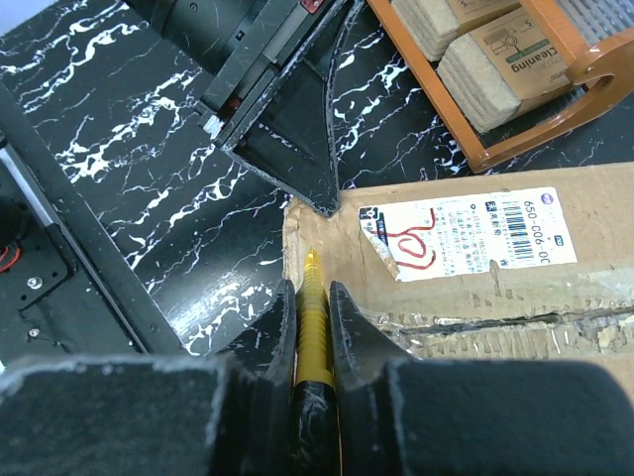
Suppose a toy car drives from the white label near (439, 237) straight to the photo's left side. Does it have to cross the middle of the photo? Yes.
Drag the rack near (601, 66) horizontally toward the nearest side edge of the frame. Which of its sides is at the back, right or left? Left.
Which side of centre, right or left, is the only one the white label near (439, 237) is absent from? Left.
